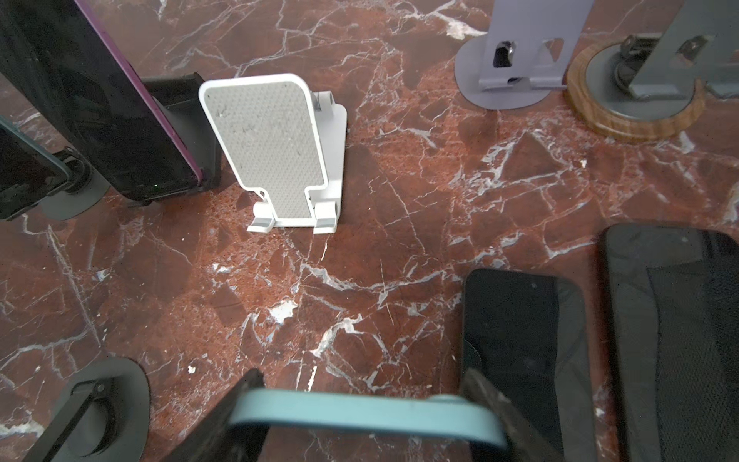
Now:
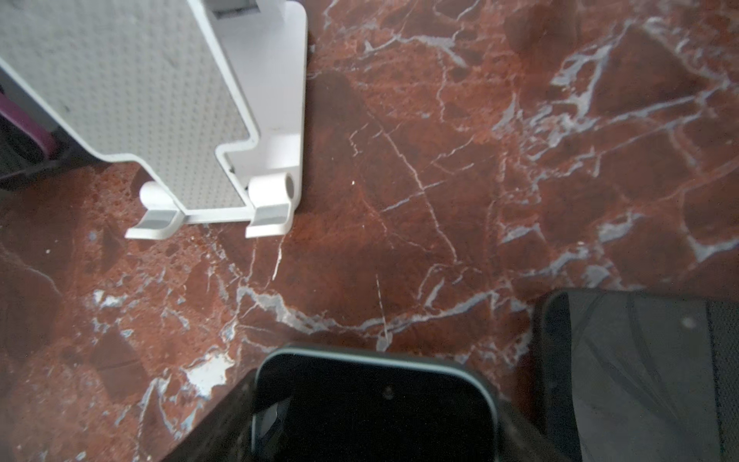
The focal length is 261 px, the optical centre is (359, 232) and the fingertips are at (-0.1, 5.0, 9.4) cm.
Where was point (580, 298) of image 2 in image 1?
[484, 272]
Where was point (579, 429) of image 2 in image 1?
[478, 339]
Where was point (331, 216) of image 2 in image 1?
[356, 227]
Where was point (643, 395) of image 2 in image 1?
[510, 322]
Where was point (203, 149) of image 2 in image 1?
[299, 188]
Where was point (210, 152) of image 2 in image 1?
[302, 189]
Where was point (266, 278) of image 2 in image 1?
[317, 259]
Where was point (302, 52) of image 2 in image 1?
[343, 133]
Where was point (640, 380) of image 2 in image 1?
[509, 314]
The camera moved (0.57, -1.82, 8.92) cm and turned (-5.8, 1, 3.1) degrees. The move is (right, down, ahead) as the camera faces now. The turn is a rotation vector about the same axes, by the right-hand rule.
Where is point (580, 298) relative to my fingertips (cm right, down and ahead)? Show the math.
In image 1: (484, 272)
Lens distortion: small
Without the rotation = (484, 272) rotated by (5.8, -1, -3.1) degrees = (479, 239)
Disparity in x = 479 − 580 = -101 px
Pixels from centre = 479 − 359 = 120 px
Depth = (focal length × move right − pixels from centre × move ahead) / disparity = (261 × 0.57 − 120 × 8.92) / (-101) = (148.77 − 1070.4) / (-101) = -921.63 / (-101) = 9.1 cm
Right of the camera = (x − centre x) × depth / focal length = (580 − 359) × 9.1 / 261 = 7.7 cm
Down from the camera = (y − centre y) × depth / focal length = (298 − 232) × 9.1 / 261 = 2.3 cm
From the fingertips = (right, down, depth) − fingertips = (7.7, 2.3, 9.1) − (-0.1, 5.0, 9.4) = (7.8, -2.7, -0.3) cm
Would the fingertips close on that exact spot? no
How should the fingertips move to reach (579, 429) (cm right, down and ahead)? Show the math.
In image 1: (478, 339)
Lens distortion: small
Without the rotation = (478, 339) rotated by (5.8, -1, -3.1) degrees = (473, 302)
Disparity in y = 302 − 429 = -127 px
Pixels from centre = 302 − 232 = 70 px
Depth = (focal length × move down − pixels from centre × move ahead) / disparity = (261 × (-1.82) − 70 × 8.92) / (-127) = (-475.02 − 624.4) / (-127) = -1099.42 / (-127) = 8.7 cm
Right of the camera ≈ 7.3 cm
Down from the camera ≈ 6.1 cm
From the fingertips = (right, down, depth) − fingertips = (7.3, 6.1, 8.7) − (-0.1, 5.0, 9.4) = (7.4, 1.1, -0.7) cm
Would the fingertips close on that exact spot? no
